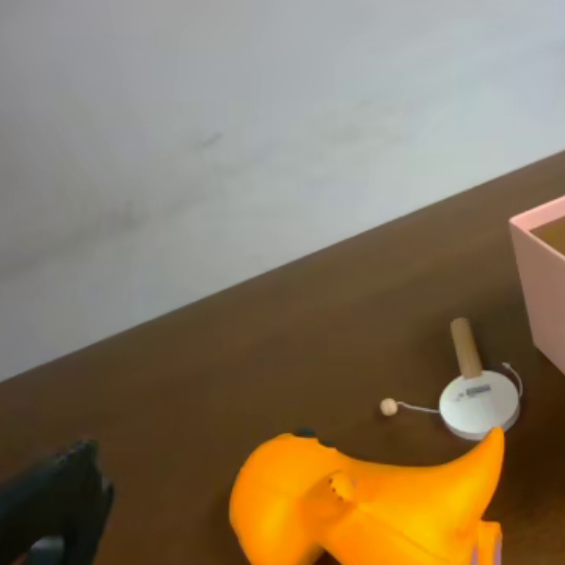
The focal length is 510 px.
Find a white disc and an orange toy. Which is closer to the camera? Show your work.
White disc: pixel (481, 399), depth ≈ 32.3 cm
Orange toy: pixel (382, 515), depth ≈ 21.7 cm
Depths: 21.7 < 32.3
Closer: orange toy
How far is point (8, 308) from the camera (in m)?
0.594
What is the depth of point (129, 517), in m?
0.355
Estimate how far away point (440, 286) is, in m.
0.470
